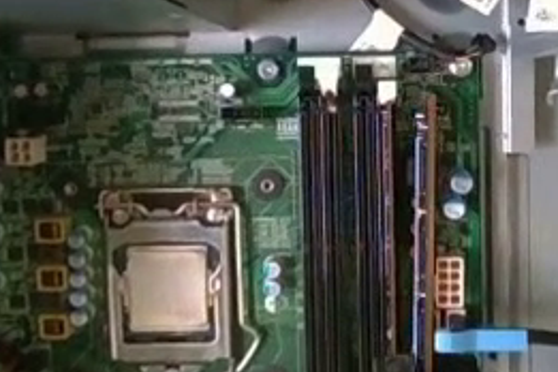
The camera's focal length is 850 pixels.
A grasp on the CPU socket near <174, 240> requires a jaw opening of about 50mm.
